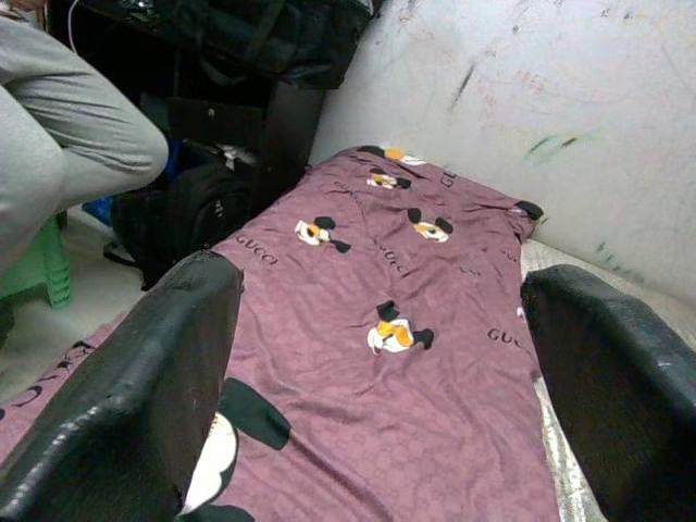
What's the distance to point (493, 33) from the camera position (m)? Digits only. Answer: 1.199
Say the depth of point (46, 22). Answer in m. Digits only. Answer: 0.977
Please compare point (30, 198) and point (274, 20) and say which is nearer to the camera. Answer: point (30, 198)
